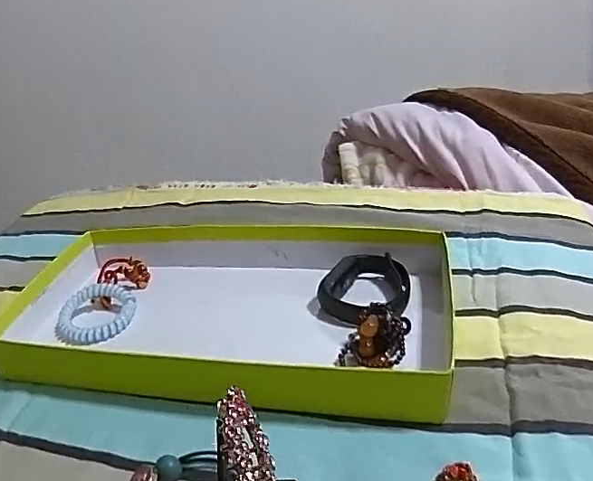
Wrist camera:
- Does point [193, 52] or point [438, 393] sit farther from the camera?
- point [193, 52]
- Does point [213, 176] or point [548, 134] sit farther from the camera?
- point [213, 176]
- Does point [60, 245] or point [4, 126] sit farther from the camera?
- point [4, 126]
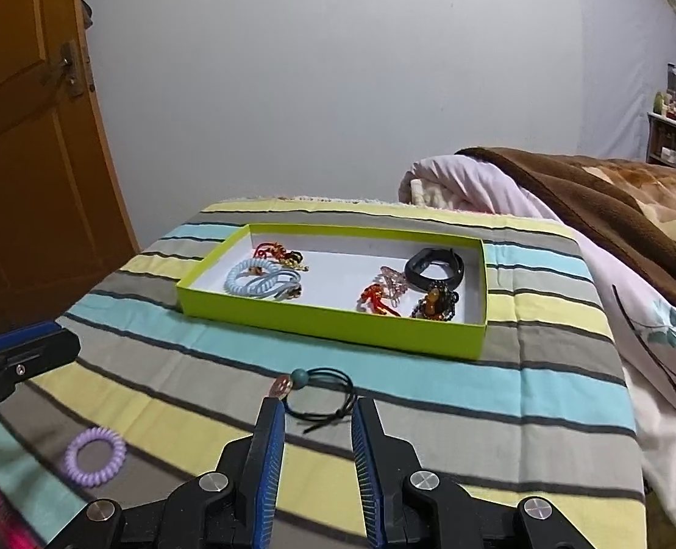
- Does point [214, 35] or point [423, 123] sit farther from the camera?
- point [423, 123]
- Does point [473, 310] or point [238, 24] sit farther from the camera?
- point [238, 24]
